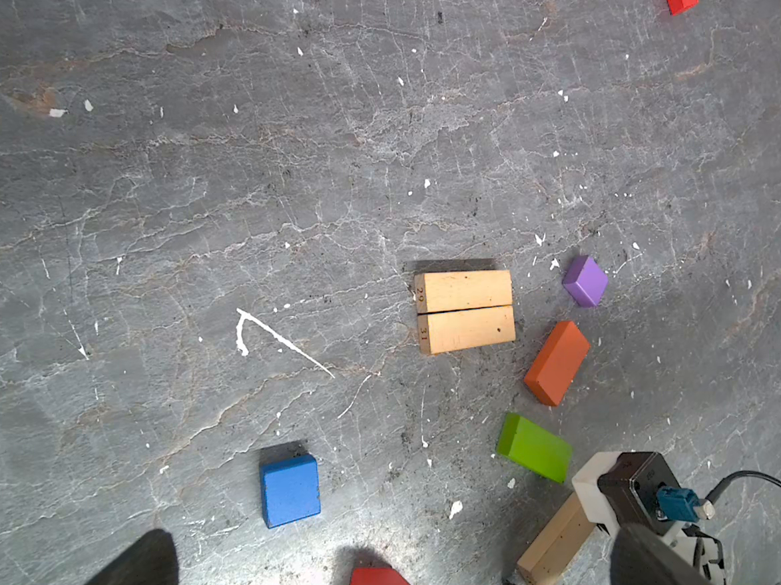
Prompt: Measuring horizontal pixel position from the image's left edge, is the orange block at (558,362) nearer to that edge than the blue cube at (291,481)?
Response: No

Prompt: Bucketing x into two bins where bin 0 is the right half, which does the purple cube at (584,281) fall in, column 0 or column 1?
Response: Column 0

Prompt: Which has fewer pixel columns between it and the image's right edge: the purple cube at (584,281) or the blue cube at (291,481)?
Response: The purple cube

